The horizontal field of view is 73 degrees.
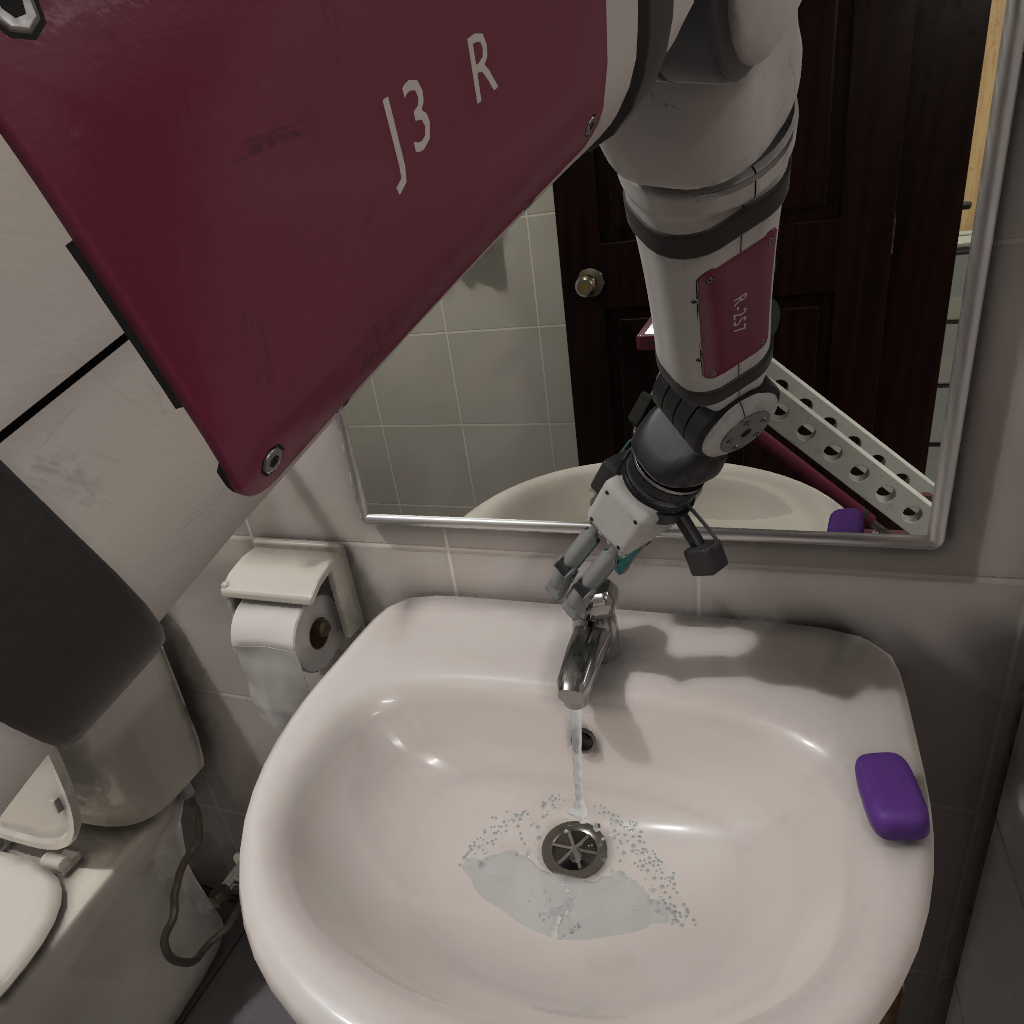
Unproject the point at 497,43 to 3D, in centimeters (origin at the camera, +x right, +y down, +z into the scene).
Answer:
(-0.2, -6.6, 9.7)

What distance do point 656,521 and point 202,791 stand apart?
1137mm

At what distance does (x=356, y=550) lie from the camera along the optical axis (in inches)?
34.93

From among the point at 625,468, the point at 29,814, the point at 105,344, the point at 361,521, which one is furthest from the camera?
the point at 29,814

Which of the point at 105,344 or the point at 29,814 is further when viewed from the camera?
the point at 29,814

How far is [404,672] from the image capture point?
741 mm

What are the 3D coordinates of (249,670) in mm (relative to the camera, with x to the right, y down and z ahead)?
(-332, 200, 869)

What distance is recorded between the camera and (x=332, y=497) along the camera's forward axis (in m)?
0.860

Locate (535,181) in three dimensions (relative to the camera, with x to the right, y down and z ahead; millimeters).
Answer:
(4, -58, 121)

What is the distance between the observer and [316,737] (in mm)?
673

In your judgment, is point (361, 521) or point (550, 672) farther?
point (361, 521)

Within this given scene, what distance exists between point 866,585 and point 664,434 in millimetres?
317

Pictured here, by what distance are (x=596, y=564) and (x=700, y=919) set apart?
30.8 centimetres

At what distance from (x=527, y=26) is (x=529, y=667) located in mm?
662

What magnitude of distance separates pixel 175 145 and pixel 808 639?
740 millimetres

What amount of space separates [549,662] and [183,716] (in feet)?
2.422

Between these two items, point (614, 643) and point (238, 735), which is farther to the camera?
point (238, 735)

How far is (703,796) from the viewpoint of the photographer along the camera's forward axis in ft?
2.149

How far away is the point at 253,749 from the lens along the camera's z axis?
1171 mm

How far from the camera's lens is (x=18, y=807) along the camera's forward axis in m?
1.038

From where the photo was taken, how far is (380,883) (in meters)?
0.621

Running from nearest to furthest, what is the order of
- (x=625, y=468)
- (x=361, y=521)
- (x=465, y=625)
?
(x=625, y=468)
(x=465, y=625)
(x=361, y=521)

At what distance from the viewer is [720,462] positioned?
52.1 cm
